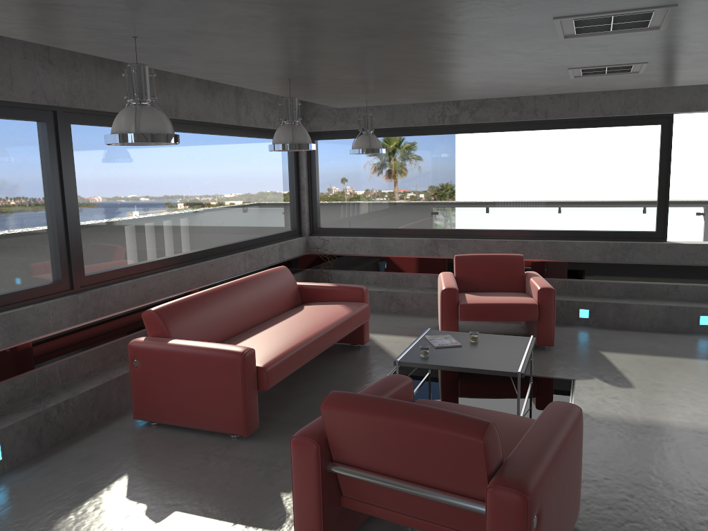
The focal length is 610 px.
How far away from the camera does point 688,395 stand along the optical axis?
5058 mm

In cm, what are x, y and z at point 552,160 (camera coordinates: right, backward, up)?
(250, -771, 133)

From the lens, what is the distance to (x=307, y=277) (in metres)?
8.97

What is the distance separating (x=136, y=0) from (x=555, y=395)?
4.27 meters

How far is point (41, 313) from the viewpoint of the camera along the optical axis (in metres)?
4.64

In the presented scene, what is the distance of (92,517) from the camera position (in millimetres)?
3479

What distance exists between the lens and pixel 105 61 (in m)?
5.16

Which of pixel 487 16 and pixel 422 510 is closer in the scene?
pixel 422 510

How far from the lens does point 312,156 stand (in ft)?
29.0

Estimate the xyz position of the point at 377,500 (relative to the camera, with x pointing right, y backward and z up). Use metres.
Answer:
(0.11, -2.93, -1.12)

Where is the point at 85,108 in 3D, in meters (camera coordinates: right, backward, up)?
(-2.18, -4.98, 1.28)

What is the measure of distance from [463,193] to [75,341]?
5.16 m

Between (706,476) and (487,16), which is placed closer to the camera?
(487,16)

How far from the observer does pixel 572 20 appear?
3.16 m

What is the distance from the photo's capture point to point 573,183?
7.66 m

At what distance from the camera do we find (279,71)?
14.8ft

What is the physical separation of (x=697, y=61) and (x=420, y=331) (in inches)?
156

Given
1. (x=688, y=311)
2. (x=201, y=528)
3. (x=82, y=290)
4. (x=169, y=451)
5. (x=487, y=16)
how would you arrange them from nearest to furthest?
(x=487, y=16) < (x=201, y=528) < (x=169, y=451) < (x=82, y=290) < (x=688, y=311)

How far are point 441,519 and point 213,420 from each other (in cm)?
220

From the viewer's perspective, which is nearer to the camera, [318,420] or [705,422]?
[318,420]

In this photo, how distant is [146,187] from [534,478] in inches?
184

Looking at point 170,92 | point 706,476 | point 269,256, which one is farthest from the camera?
point 269,256

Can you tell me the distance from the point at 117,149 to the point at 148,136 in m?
2.61
